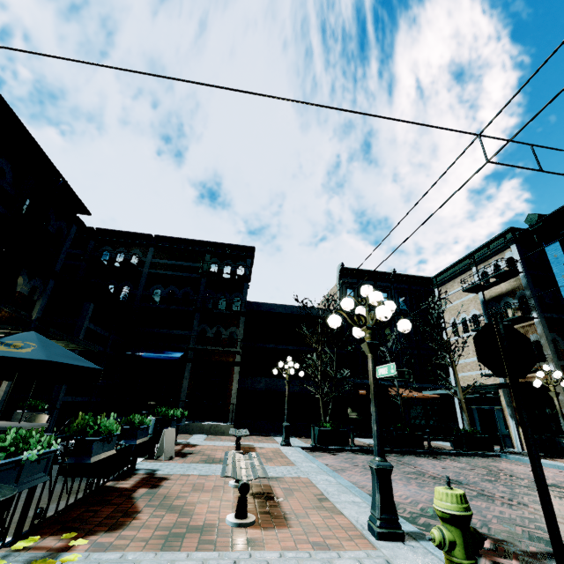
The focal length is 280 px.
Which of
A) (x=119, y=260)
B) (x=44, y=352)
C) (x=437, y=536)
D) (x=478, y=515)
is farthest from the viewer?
(x=119, y=260)

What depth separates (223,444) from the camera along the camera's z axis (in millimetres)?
11383

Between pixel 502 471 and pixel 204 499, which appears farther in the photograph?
pixel 502 471

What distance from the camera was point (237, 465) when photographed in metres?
4.99

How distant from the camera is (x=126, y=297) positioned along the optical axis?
58.2 ft

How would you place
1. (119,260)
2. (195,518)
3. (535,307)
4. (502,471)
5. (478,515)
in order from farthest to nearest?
1. (119,260)
2. (535,307)
3. (502,471)
4. (478,515)
5. (195,518)

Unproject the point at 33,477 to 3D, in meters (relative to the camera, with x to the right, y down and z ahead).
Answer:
(-2.49, 1.96, 2.83)

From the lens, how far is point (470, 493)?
6695mm

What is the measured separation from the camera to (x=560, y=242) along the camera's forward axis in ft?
45.8

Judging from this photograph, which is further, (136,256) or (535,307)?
(136,256)

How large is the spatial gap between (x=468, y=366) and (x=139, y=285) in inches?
904

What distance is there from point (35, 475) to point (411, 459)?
12402 mm

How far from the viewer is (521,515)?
17.6ft

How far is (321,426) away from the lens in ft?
42.6

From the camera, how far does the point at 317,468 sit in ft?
25.8

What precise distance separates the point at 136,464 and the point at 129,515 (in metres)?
3.07

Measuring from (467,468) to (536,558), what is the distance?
24.7ft

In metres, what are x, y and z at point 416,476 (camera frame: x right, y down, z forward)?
(3.93, 5.68, 8.24)

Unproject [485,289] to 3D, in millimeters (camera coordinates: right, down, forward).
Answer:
(13078, 482, 18156)

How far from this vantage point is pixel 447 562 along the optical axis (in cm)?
224

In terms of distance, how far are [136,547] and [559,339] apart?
19538mm

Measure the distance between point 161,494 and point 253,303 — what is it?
57.0 feet

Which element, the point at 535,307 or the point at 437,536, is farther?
the point at 535,307
